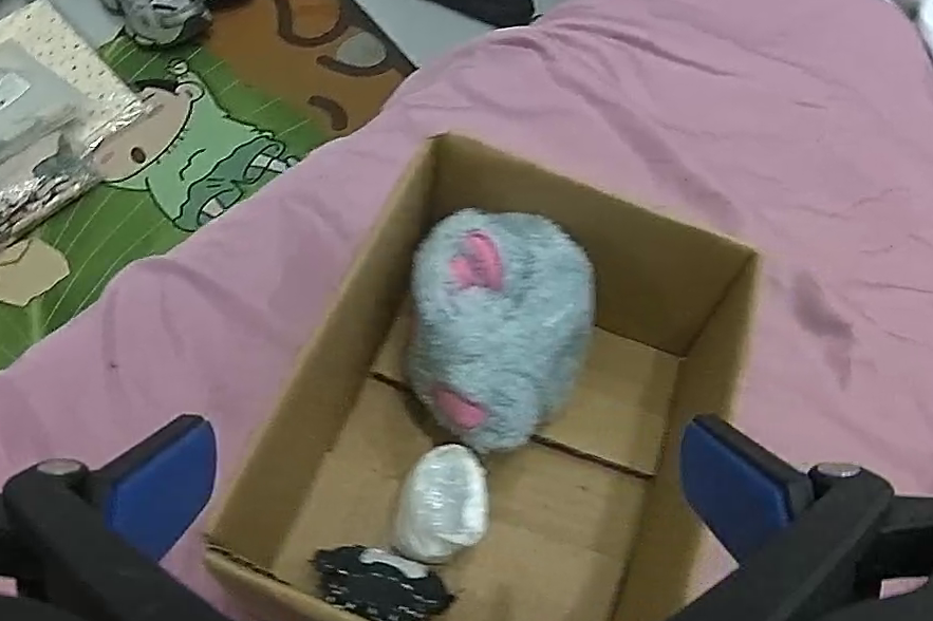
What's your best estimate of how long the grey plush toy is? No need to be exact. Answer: 10 centimetres
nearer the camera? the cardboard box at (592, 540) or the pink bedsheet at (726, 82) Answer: the cardboard box
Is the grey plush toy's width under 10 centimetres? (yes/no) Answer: yes
